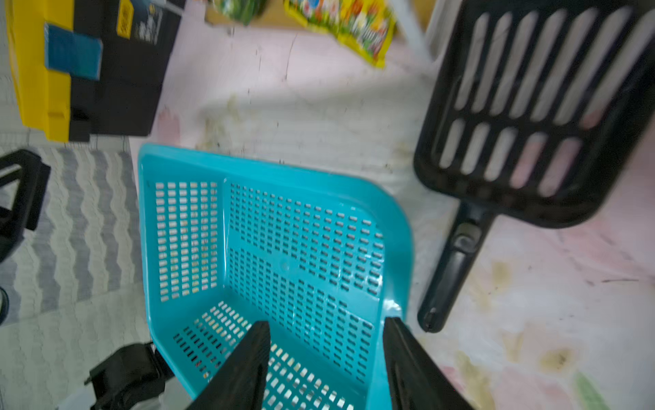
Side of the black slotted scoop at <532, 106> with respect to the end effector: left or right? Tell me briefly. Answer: Right, judging by the image.
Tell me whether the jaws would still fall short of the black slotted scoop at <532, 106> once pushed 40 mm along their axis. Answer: Yes
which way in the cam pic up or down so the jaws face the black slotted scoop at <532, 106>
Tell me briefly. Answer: Go up.
